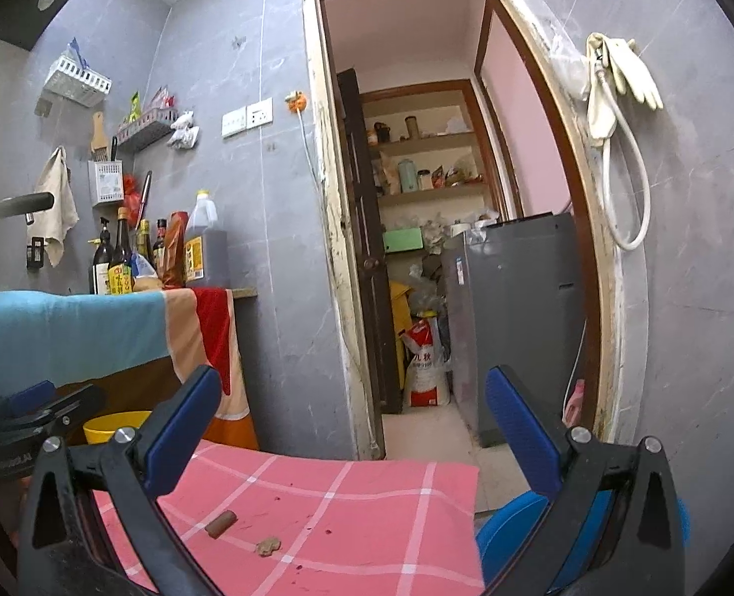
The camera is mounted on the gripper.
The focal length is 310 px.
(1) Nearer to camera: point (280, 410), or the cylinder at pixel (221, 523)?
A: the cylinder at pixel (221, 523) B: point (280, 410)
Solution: A: the cylinder at pixel (221, 523)
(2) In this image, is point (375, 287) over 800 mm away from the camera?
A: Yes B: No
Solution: A: Yes
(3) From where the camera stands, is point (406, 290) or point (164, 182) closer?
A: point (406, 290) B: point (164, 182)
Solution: B: point (164, 182)
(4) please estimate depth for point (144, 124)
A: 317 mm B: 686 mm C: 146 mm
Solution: B: 686 mm
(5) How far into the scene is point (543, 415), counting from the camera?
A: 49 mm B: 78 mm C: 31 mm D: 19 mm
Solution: B: 78 mm
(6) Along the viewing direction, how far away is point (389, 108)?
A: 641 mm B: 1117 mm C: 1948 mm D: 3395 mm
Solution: C: 1948 mm
